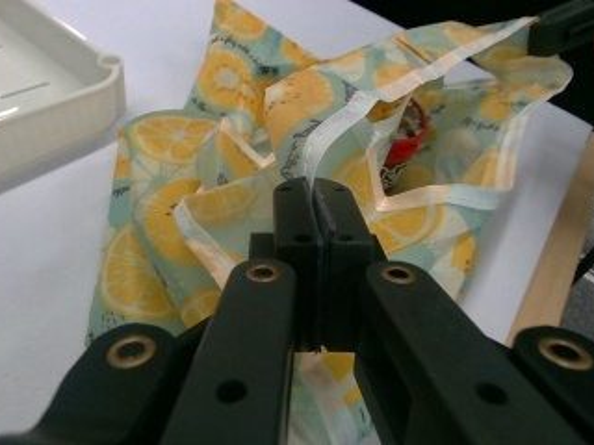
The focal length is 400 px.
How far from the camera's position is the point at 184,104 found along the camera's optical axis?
30.0 centimetres

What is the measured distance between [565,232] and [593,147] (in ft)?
0.552

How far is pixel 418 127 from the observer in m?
0.234

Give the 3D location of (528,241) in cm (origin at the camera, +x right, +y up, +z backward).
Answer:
(17.1, -1.4, -30.5)

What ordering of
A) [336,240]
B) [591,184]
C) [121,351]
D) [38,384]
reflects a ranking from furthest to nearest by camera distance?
[591,184], [38,384], [336,240], [121,351]

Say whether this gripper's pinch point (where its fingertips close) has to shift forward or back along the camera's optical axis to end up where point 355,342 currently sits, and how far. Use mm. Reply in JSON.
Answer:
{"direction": "back", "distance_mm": 24}

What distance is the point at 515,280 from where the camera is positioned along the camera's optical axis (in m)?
0.276

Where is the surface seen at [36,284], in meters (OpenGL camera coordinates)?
(-0.131, -0.031, -0.196)

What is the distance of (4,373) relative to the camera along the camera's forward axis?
0.553 feet

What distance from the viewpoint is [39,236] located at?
0.214 meters

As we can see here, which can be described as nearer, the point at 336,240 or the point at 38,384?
the point at 336,240

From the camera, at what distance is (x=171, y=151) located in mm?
206

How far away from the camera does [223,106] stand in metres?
0.304

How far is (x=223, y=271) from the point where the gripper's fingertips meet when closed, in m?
0.066

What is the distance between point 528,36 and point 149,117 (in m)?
0.245

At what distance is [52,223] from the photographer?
0.221m

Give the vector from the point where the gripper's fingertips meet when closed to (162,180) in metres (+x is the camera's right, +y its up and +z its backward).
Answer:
(-0.071, 0.022, -0.082)

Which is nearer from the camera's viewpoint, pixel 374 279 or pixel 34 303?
pixel 374 279

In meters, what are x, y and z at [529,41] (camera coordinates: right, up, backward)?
(0.152, 0.118, -0.268)

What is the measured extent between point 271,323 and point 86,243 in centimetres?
19.1

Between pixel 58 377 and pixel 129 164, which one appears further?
pixel 129 164

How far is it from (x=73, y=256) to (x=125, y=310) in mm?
63

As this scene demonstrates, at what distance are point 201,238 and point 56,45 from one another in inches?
9.33

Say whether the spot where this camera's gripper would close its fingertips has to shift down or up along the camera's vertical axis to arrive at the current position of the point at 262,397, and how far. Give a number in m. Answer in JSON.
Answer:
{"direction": "down", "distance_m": 0.020}

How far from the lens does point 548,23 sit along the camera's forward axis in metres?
0.258

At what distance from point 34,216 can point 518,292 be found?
0.304 meters

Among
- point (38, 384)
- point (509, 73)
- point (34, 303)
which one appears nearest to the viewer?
point (38, 384)
